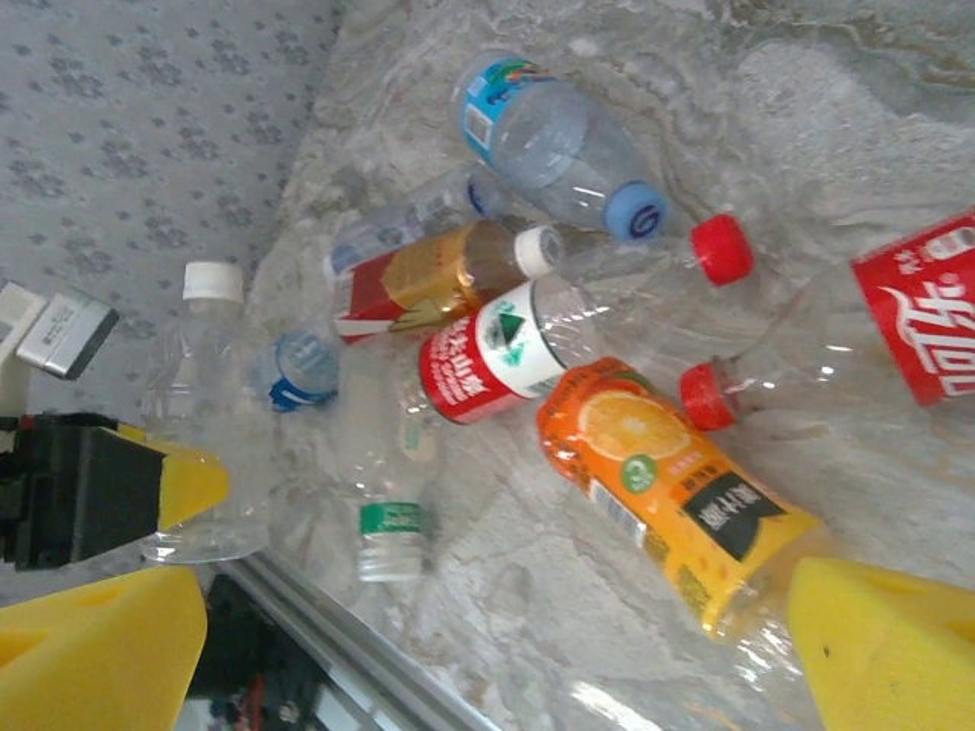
Prompt: A person faces the camera. To push the red cap near column 722, row 250 toward the white cap near column 540, row 250, which way should they slide it, their left or right?
Response: Right.

Prompt: Relative to the red cap near column 722, row 250, is steering to the left a move away from or toward it?
Response: Away from.

Prompt: A horizontal scan of the image sees the orange juice bottle near column 725, row 539 before the blue-capped bottle near column 543, row 133. At which edge, left or right, does the scan finish?
Response: Left.

Prompt: Which wording, closer to or farther from, turns 'the orange juice bottle near column 725, row 539 is ___ the lens than the white cap near column 540, row 250' into a correct statement?
Response: Closer to.

Prompt: If the wrist turned the camera away from the orange juice bottle near column 725, row 539, would it be turning right or left?
Response: Left.

